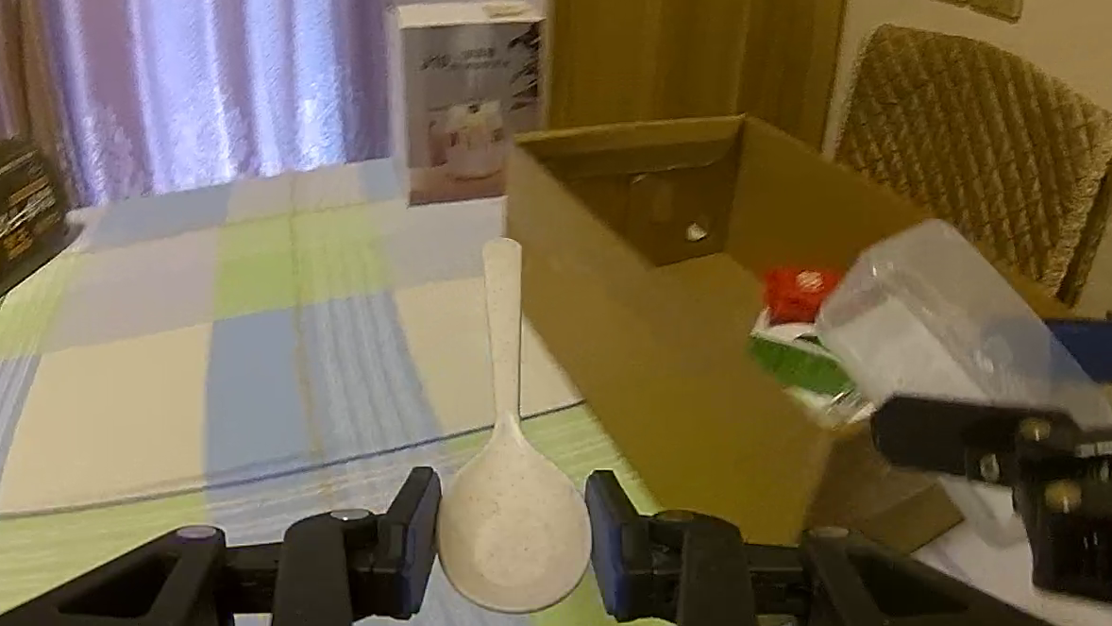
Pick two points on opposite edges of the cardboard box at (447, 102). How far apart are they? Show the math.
Real size ≈ 14.1 cm
Edge pixels: (391, 102), (540, 102)
Size in pixels = 540 - 391 = 149 px
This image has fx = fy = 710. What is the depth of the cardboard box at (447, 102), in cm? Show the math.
Depth = focal length · real size / size in pixels = 710 · 14.1 / 149 = 67.2 cm
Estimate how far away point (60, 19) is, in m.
1.135
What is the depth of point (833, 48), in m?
0.959
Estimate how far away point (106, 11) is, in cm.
120.9
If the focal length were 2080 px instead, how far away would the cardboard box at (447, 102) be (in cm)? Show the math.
Depth = focal length · real size / size in pixels = 2080 · 14.1 / 149 = 196.8 cm
